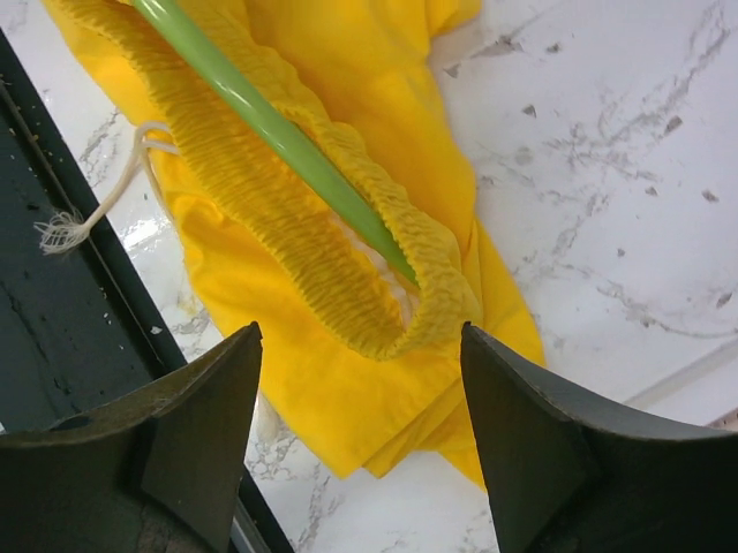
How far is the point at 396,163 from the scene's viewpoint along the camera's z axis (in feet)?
0.92

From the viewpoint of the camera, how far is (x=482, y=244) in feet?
1.02

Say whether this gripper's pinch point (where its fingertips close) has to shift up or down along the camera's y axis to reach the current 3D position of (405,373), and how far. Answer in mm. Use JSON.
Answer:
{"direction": "down", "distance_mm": 37}

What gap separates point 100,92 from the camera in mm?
319

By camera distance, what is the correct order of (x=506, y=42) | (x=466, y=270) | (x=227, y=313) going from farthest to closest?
(x=506, y=42) > (x=466, y=270) > (x=227, y=313)

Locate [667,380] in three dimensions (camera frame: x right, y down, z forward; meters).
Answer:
(0.213, 0.073, 0.317)

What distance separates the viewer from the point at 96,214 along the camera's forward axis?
1.042ft

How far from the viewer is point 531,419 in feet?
0.29

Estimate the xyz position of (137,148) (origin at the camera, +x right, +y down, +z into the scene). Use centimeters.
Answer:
(-16.1, -9.1, 31.5)

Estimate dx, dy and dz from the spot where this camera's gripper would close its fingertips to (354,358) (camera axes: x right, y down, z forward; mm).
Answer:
(-6, 30, 130)

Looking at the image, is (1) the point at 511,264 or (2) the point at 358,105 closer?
(2) the point at 358,105

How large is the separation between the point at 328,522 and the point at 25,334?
0.846ft

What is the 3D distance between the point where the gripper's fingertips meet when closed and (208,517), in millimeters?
68

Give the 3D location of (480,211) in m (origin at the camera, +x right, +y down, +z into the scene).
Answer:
(0.080, -0.047, 0.317)

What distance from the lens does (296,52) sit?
280 mm

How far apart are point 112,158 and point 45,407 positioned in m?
0.19

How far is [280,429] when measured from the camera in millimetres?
325

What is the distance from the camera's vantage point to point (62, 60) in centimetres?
31.9

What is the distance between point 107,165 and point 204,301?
0.458ft

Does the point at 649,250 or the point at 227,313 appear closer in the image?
the point at 227,313

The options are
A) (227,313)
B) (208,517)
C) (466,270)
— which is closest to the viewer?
(208,517)

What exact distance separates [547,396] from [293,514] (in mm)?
295

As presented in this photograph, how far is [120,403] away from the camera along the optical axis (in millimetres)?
89

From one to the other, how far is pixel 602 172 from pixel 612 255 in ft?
0.19

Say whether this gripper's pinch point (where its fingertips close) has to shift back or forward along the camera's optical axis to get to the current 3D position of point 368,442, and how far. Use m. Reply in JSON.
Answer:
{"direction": "forward", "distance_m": 0.118}

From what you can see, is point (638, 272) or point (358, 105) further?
point (638, 272)

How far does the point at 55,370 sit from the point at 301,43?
0.28 meters
